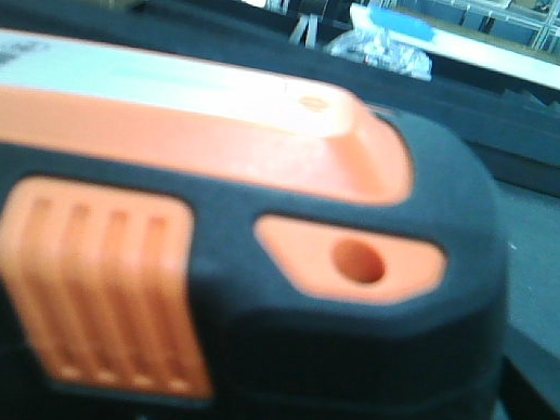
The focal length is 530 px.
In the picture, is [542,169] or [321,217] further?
[542,169]

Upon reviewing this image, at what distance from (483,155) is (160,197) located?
71.6 centimetres

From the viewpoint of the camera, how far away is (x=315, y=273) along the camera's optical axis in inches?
3.64

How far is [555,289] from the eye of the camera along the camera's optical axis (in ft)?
1.695

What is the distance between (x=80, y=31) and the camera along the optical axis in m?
0.674

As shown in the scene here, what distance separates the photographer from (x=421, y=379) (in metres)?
0.079

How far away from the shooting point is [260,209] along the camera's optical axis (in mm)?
63

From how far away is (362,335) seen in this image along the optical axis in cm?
8.2

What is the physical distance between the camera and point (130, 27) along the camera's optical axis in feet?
2.186

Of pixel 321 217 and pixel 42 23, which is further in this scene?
pixel 42 23

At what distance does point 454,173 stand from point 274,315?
33mm

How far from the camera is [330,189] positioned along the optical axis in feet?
0.222

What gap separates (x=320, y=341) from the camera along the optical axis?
7.6cm

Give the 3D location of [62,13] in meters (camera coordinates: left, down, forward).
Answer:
(0.274, -0.248, 0.661)

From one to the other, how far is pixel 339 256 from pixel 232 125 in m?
0.025

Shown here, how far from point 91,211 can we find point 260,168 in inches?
0.83

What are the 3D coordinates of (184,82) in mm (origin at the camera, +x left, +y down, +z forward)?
(16, -21, 88)

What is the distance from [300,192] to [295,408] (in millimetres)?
31

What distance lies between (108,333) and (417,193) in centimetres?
4.1

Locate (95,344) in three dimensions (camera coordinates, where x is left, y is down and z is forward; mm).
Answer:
(21, 15, 63)

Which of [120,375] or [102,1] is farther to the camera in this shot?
[102,1]
